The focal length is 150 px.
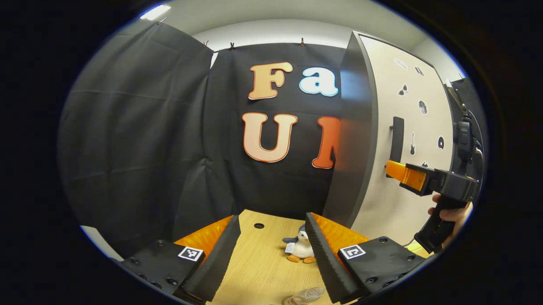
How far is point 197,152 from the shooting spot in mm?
808

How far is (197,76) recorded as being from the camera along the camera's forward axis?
734mm

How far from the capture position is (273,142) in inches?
31.44

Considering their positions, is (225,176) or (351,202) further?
(225,176)

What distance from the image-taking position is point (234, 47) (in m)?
0.801

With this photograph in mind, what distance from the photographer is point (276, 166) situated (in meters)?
0.803

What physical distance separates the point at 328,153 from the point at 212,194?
77.6 cm

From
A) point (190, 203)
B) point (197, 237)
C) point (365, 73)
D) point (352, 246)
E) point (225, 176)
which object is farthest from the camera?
point (225, 176)

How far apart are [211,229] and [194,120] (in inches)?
33.55

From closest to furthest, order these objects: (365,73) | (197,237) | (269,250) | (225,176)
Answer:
(197,237)
(365,73)
(269,250)
(225,176)

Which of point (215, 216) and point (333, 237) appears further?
point (215, 216)

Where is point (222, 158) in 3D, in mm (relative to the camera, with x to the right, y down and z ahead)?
(-320, 42, 905)

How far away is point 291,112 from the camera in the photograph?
2.525 feet

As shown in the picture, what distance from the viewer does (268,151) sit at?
0.807 meters

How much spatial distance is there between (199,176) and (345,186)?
79.5 centimetres

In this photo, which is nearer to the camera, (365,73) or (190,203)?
(365,73)

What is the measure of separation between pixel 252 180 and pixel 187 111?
629mm

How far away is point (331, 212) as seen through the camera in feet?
1.670

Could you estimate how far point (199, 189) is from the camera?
2.602ft

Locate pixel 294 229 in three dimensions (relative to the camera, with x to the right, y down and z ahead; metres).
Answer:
(0.126, 0.478, 0.675)

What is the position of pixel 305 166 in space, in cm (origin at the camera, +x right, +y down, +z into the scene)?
(18.5, 8.4, 75.3)

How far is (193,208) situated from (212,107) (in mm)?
752

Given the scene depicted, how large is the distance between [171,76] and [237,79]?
1.477 feet
